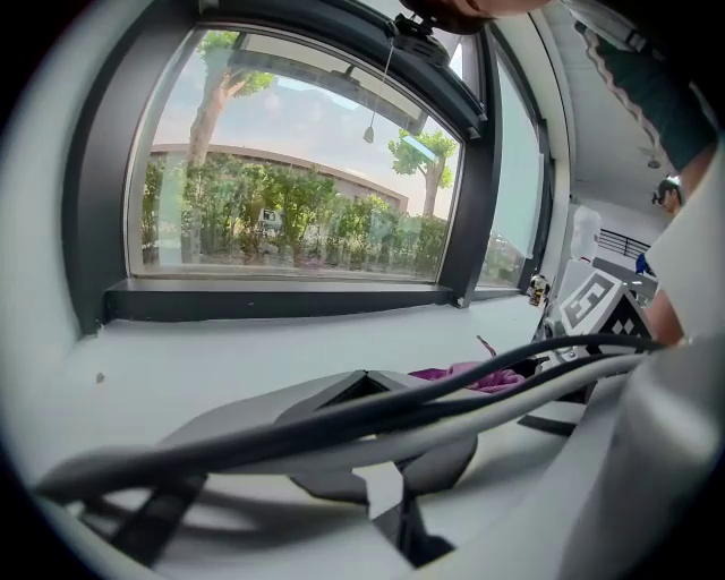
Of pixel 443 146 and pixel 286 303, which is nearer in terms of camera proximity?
pixel 286 303

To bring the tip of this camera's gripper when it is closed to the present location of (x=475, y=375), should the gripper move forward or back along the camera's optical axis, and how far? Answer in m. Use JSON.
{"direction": "back", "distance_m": 0.049}

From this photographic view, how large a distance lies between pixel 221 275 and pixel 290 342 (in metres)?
0.20

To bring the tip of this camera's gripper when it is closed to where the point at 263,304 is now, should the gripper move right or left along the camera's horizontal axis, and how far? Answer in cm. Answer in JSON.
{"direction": "left", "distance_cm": 17.4}

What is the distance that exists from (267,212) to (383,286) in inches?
12.07

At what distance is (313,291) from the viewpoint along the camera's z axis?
0.30 meters

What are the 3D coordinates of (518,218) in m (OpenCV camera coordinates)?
(1.128, -0.514, 0.949)

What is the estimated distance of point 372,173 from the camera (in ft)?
1.24

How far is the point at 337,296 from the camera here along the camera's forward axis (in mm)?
326

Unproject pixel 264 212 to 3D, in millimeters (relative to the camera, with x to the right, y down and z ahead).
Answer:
(-195, -149, 292)

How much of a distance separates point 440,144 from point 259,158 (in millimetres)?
544

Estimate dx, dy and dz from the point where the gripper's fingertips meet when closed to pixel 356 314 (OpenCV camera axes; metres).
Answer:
(-0.025, 0.003, 0.251)

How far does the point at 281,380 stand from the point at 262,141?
40.9cm

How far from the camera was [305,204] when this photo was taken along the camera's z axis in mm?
327

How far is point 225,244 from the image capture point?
0.27 metres

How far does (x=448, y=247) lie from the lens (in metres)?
0.57

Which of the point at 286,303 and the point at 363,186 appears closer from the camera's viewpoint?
the point at 286,303

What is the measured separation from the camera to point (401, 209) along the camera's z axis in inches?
17.75

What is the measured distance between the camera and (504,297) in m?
0.98

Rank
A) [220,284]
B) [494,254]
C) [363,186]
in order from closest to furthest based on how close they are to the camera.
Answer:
[220,284], [363,186], [494,254]

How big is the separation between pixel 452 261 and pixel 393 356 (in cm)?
44.8

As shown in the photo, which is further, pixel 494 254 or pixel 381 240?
pixel 494 254

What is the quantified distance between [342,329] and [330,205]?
0.27 metres

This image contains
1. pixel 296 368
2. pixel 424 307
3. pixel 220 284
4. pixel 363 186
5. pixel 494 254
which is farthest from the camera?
pixel 494 254

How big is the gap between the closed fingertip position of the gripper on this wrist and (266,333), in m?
0.20

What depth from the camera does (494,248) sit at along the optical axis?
2.711 ft

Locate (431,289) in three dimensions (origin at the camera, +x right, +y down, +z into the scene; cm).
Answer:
(20.5, 0.4, 50.4)
